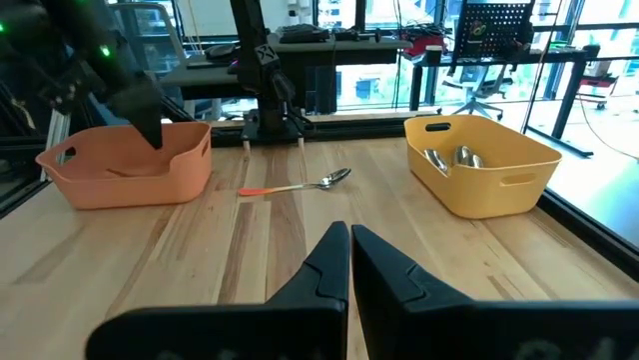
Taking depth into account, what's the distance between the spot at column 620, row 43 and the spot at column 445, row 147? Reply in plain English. Estimated: 165.1 in.
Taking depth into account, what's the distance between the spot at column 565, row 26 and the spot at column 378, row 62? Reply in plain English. Estimated: 136.0 in.
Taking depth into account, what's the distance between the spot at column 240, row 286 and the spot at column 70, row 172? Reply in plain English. Estimated: 13.1 in.
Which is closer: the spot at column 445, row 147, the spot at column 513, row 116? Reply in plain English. The closer one is the spot at column 445, row 147.
